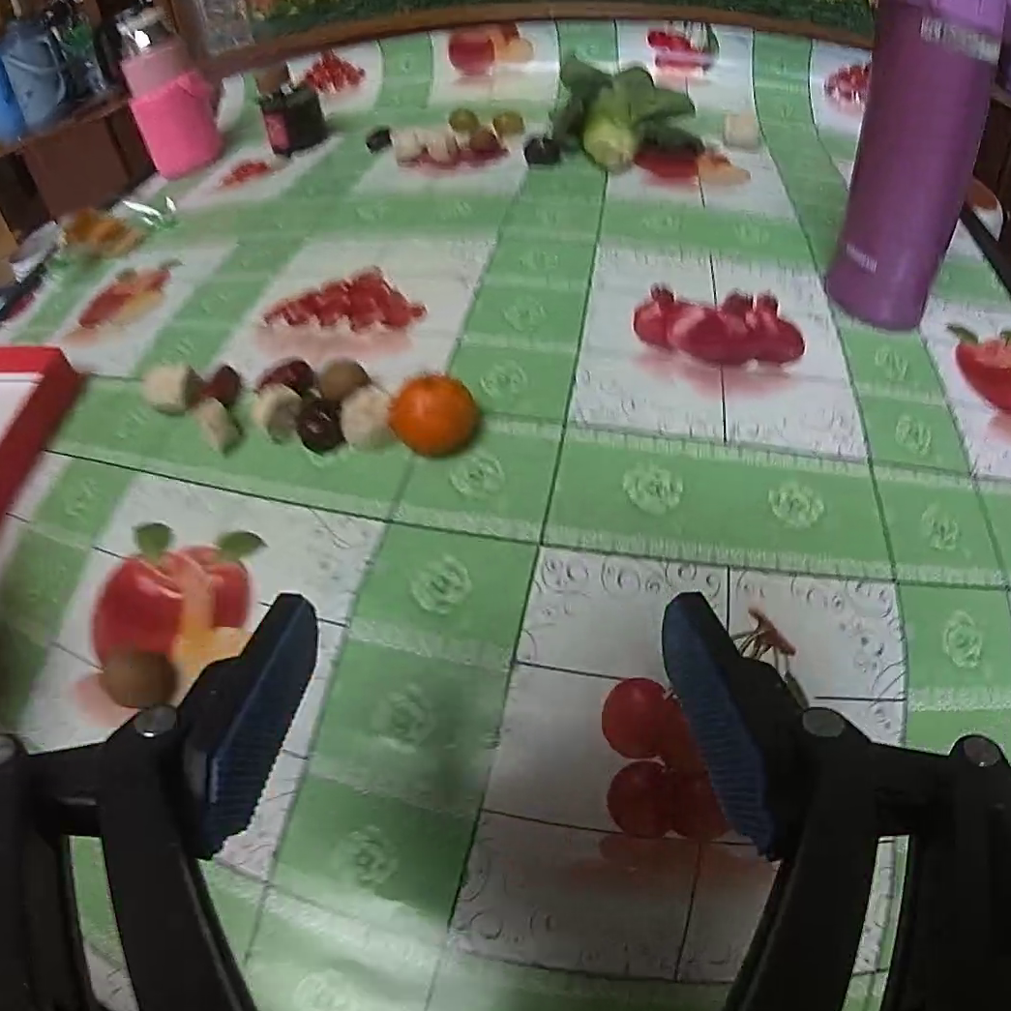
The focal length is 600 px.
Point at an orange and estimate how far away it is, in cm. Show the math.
Location: (436, 414)
Opposite edges: (404, 384), (465, 444)
Size in the image = √((465 − 404)² + (444 − 384)²) = 86 px
Physical size ≈ 3.3 cm
Distance from the camera = focal length × physical size ÷ size in the image = 600 × 3.3 ÷ 86 = 23.0 cm
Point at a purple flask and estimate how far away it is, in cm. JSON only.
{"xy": [893, 214], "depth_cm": 22.1}
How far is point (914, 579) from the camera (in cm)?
17.8
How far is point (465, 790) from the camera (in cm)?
15.8
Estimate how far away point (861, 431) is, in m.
0.225
